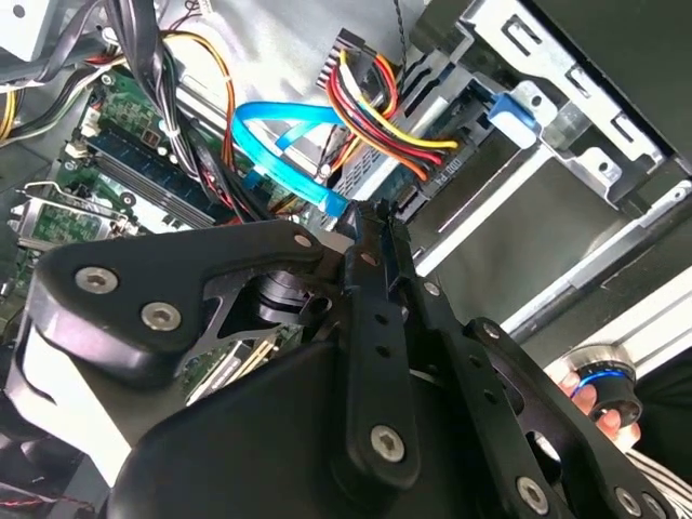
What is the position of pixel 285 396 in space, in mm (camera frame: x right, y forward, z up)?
(-10, 71, -23)

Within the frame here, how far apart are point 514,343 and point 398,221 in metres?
0.06

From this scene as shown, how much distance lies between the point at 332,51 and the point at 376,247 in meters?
0.08

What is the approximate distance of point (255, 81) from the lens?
0.29 meters

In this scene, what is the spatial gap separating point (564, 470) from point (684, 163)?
0.11 m

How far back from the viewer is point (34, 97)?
28.5 cm

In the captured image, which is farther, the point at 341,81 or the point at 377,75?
the point at 377,75

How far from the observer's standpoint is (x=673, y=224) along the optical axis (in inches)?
5.74

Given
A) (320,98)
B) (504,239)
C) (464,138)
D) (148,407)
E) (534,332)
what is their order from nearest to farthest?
(148,407)
(464,138)
(534,332)
(504,239)
(320,98)

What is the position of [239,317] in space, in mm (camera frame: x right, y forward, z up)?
(-26, 105, -15)

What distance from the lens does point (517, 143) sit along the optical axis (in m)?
0.14

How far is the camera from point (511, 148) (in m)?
0.15

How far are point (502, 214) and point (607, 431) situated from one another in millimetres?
255

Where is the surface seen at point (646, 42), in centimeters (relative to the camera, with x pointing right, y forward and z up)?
(8.2, 11.5, 5.8)

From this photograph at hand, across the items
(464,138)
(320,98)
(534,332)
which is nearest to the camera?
(464,138)

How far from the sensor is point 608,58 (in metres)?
0.12

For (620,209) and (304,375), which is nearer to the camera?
(304,375)

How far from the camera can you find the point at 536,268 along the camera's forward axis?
209 mm

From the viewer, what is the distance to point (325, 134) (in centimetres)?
30.0

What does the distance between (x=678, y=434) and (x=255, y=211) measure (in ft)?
2.45

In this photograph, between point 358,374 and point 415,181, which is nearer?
point 358,374

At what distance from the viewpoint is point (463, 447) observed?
0.08 metres

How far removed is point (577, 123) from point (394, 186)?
0.07 m
